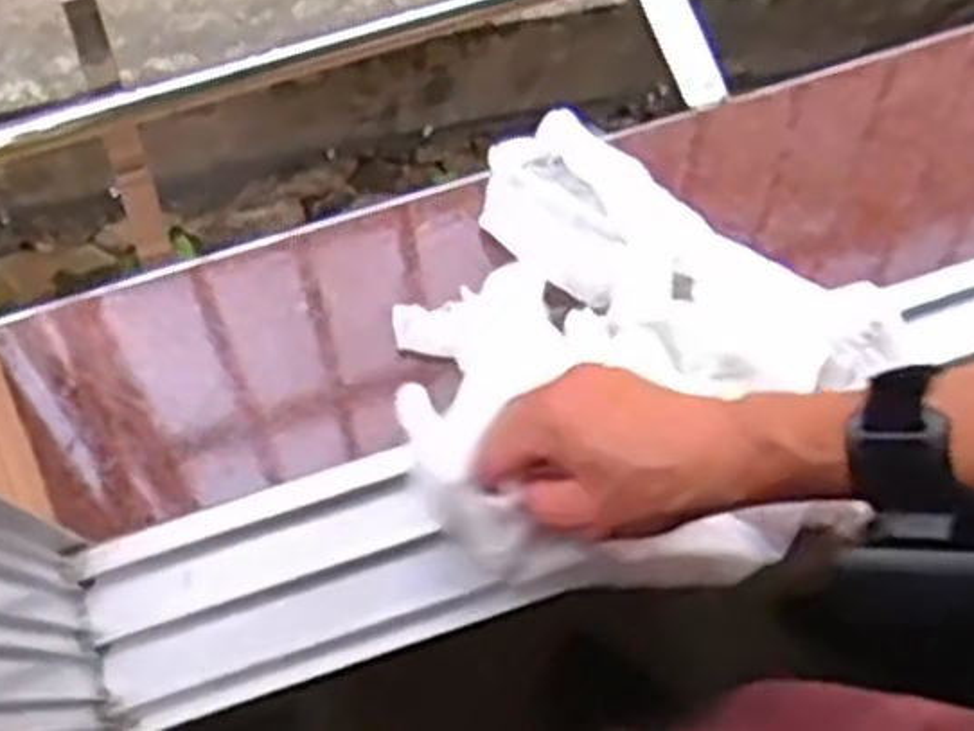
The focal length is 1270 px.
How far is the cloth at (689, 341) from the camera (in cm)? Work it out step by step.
Endpoints: (396, 338), (908, 338)
Physical span ≈ 25.6 cm
Span in the image = 908 - 396 = 512 px
Depth = focal length · physical span / span in the image = 1270 · 25.6 / 512 = 63.5 cm
